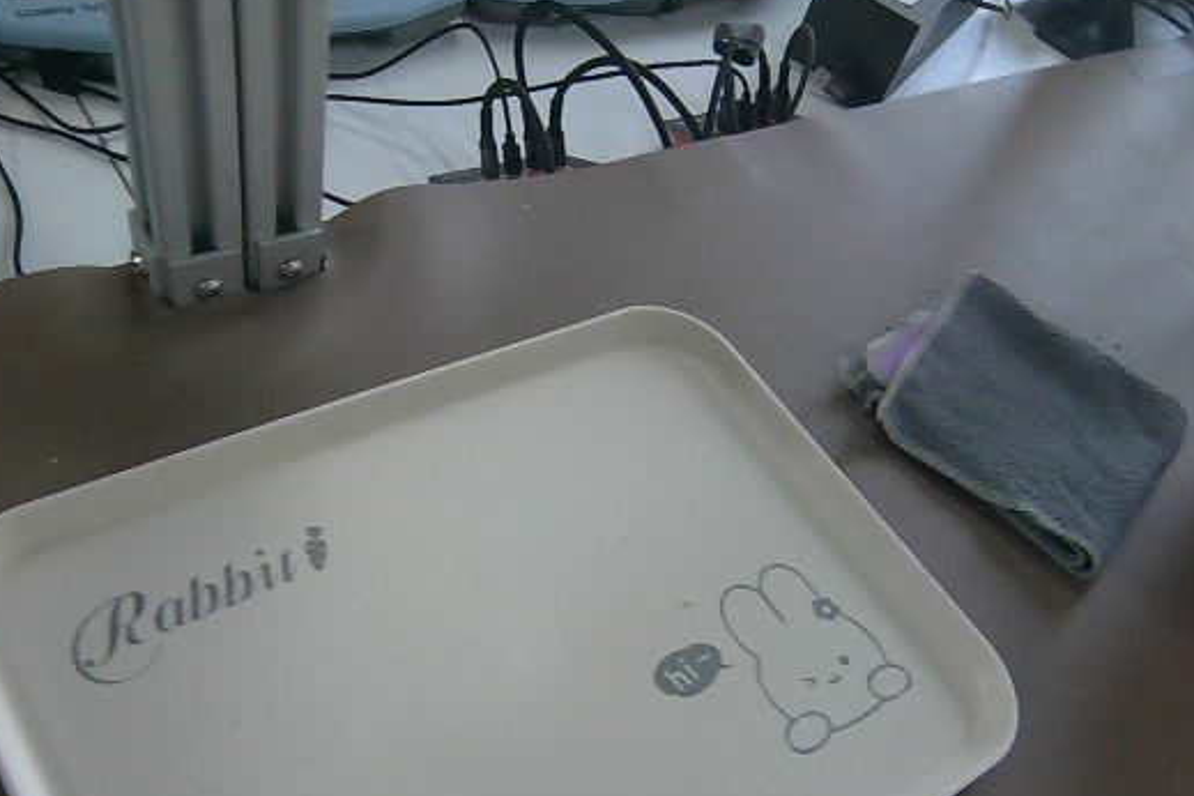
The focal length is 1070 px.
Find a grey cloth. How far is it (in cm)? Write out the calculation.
Position in the image: (1001, 401)
Endpoints: (904, 327), (1144, 501)
Size in the image = √((1144 − 904)² + (501 − 327)²) = 296 px
Actual size ≈ 12.5 cm
Depth = focal length × actual size ÷ size in the image = 1070 × 12.5 ÷ 296 = 45.2 cm
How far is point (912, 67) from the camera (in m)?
0.812
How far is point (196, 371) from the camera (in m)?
0.389
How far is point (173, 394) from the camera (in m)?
0.382
